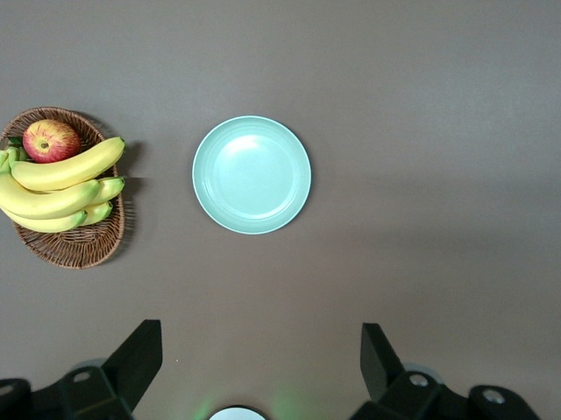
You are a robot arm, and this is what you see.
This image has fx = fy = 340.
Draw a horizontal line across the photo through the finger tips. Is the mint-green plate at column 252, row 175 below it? No.
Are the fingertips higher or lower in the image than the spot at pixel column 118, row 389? Higher.
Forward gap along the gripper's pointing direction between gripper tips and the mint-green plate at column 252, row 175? 43.0cm.
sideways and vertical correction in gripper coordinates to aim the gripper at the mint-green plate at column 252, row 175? Left: 4.4cm, up: 9.1cm.
